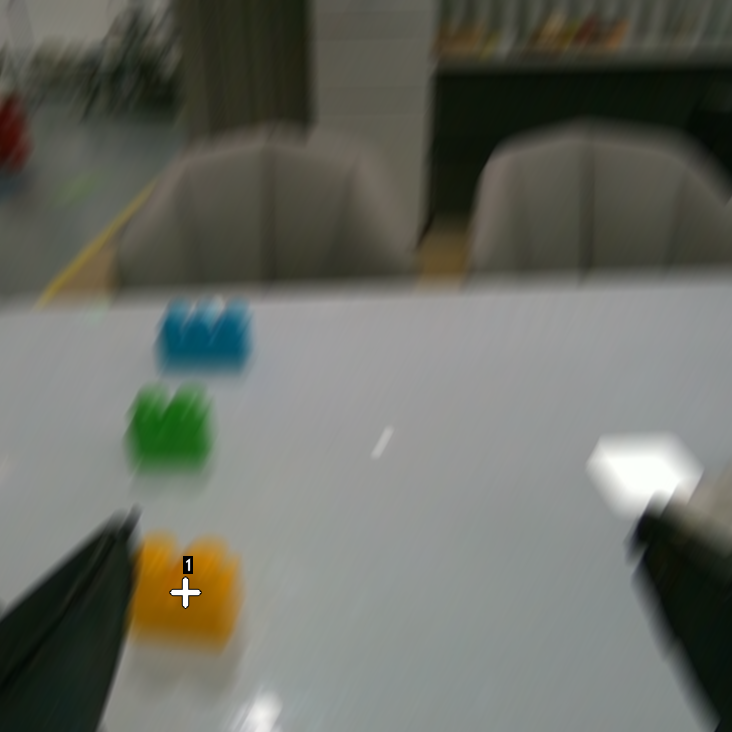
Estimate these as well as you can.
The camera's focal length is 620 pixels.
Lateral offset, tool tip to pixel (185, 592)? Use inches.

left 3.3

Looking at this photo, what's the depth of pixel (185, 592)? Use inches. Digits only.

14.4

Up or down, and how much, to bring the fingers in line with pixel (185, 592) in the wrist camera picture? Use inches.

down 8.7

